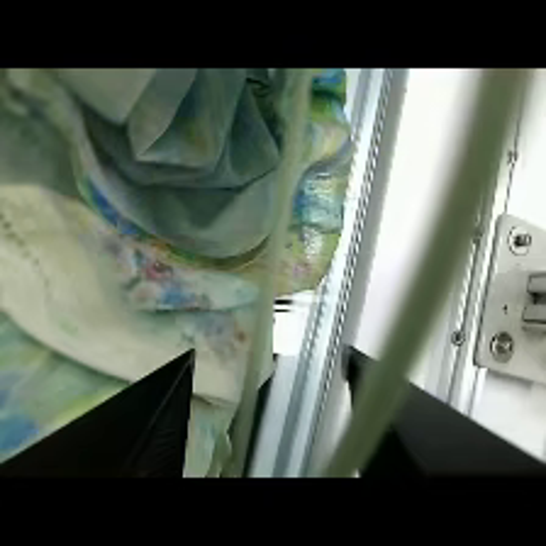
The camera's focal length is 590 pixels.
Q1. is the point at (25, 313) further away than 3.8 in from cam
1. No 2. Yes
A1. 2

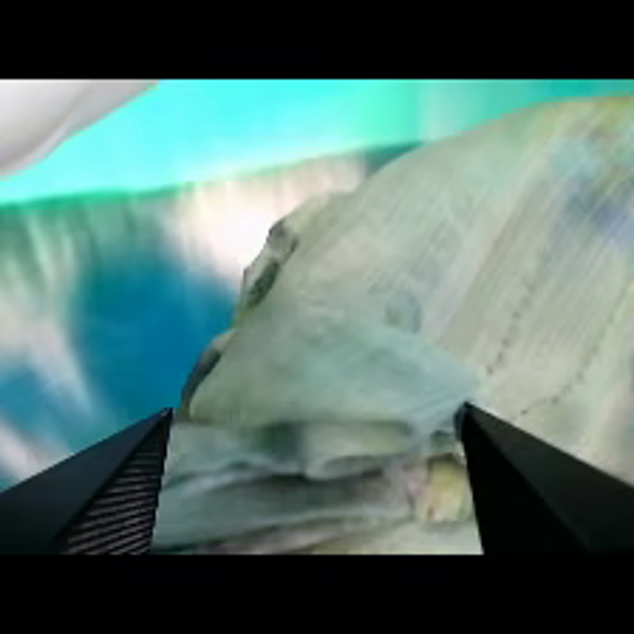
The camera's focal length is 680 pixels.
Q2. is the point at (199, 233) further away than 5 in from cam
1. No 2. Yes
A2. 2

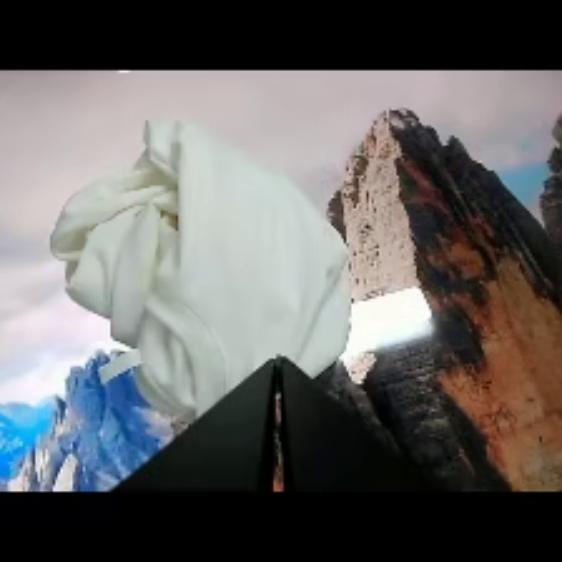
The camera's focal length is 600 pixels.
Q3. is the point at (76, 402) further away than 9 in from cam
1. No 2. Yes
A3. 2

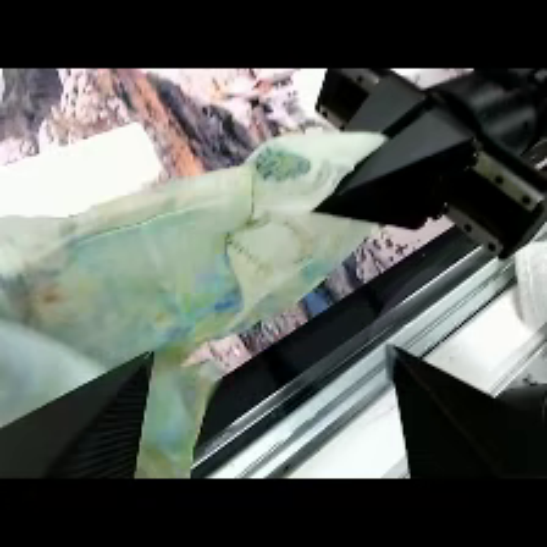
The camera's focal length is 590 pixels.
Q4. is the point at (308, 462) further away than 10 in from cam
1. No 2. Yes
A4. 2

